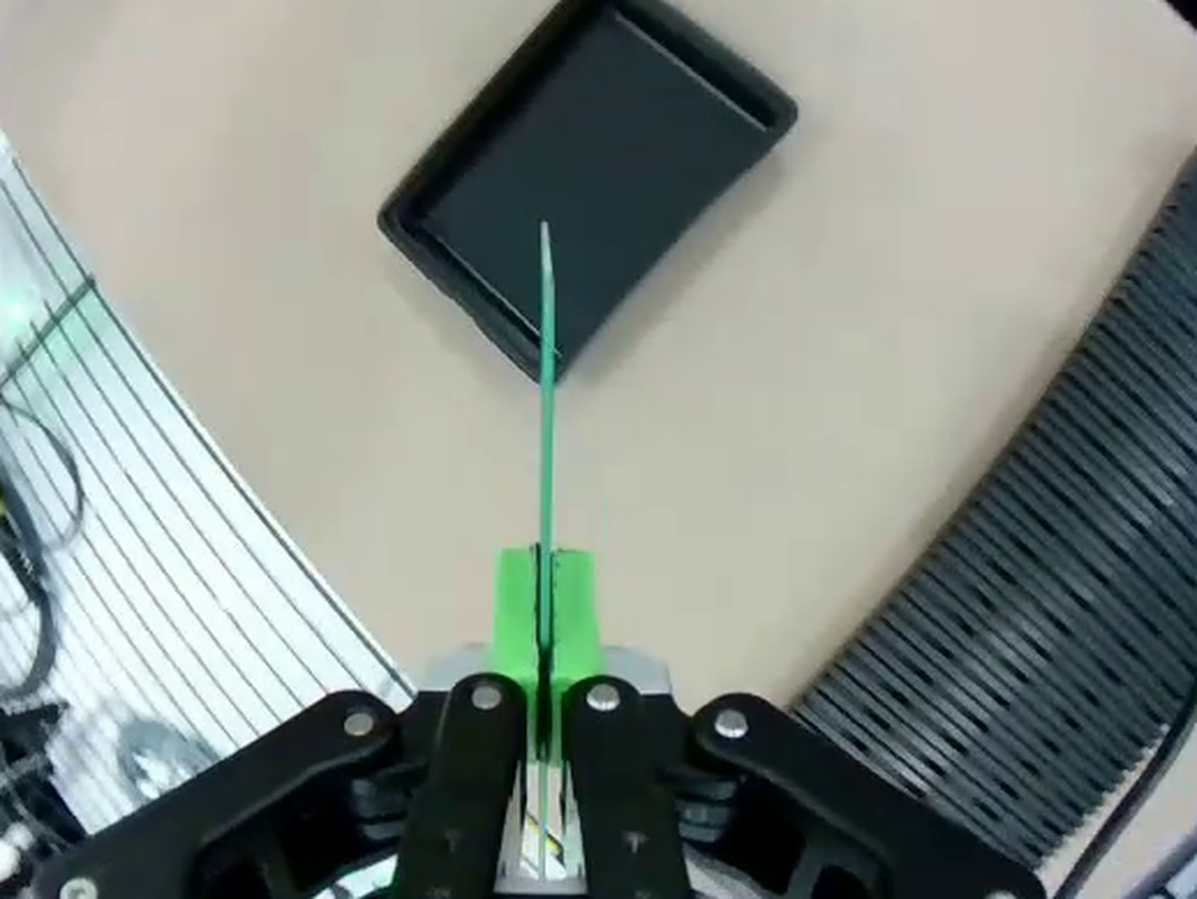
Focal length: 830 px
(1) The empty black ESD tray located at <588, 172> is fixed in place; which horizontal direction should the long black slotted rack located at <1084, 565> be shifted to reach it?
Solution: left
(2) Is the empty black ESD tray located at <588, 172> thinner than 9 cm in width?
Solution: no
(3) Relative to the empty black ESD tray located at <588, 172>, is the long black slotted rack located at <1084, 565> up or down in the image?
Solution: down
